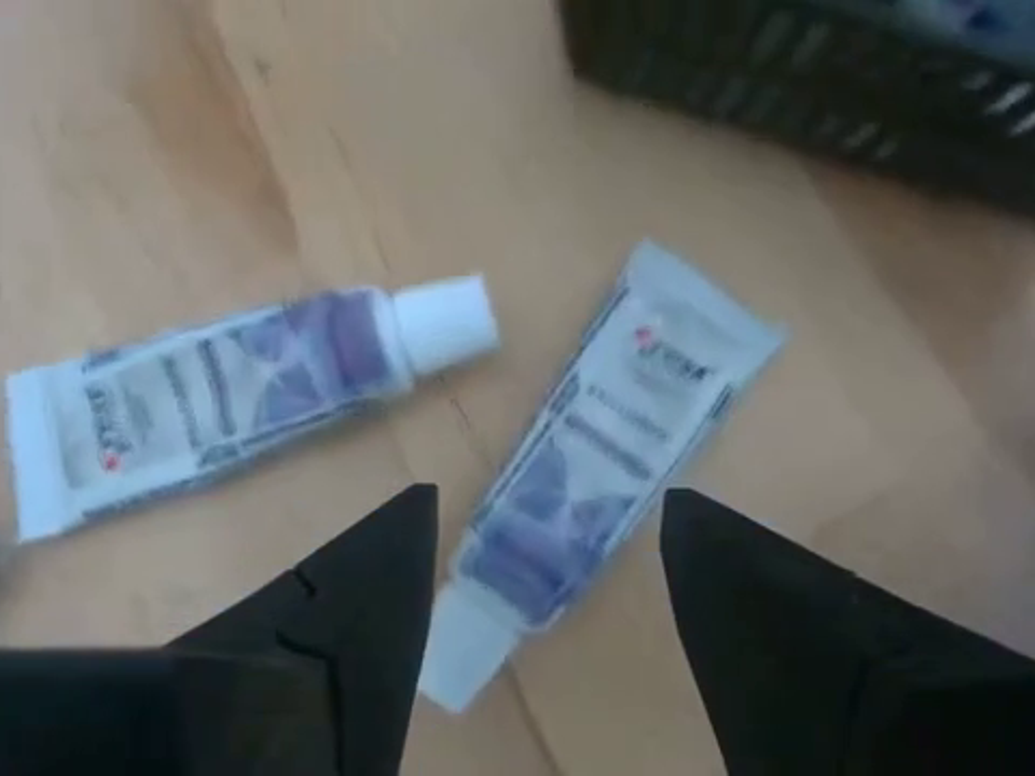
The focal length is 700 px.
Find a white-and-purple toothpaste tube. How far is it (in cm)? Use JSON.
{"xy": [669, 358], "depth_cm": 14.5}
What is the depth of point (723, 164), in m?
0.162
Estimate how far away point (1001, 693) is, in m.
0.044
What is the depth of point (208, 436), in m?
0.139
